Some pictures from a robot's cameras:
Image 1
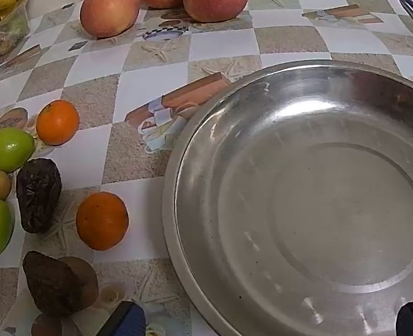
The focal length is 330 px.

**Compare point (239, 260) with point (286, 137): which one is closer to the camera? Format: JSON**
{"answer": "point (239, 260)"}

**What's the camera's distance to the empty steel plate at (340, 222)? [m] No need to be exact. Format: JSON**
{"answer_m": 0.19}

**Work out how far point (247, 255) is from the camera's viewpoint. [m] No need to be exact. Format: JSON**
{"answer_m": 0.19}

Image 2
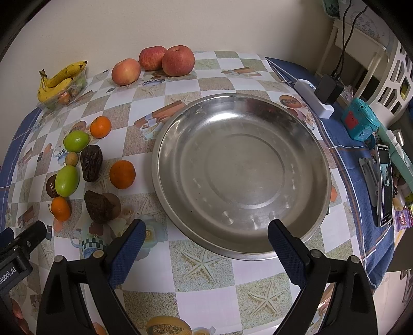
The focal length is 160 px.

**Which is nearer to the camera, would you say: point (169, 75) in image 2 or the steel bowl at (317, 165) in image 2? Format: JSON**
{"answer": "steel bowl at (317, 165) in image 2"}

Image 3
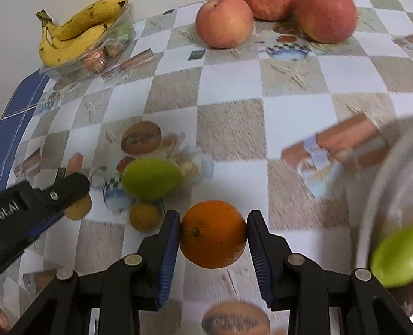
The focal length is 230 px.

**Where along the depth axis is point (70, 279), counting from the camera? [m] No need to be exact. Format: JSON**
{"answer_m": 0.06}

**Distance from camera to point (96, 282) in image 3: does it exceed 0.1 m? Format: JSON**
{"answer": false}

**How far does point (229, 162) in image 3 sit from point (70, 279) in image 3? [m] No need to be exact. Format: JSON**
{"answer_m": 0.16}

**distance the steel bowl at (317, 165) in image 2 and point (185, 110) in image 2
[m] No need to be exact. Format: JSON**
{"answer_m": 0.20}

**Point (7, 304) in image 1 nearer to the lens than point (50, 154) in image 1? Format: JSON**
{"answer": true}

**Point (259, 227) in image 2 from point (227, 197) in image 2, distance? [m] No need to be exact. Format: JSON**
{"answer_m": 0.05}

